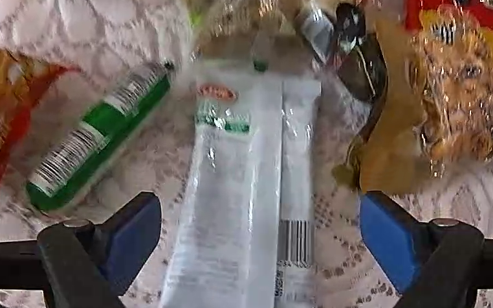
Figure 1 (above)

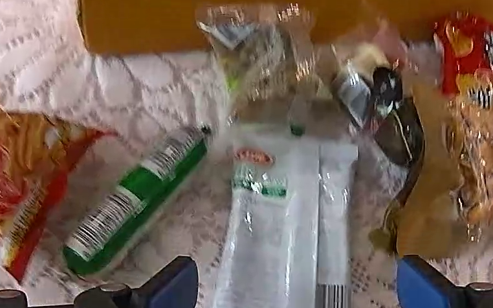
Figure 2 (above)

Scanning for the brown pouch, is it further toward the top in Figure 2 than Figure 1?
No
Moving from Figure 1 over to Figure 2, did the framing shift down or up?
Up
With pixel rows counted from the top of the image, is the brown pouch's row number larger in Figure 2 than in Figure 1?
Yes
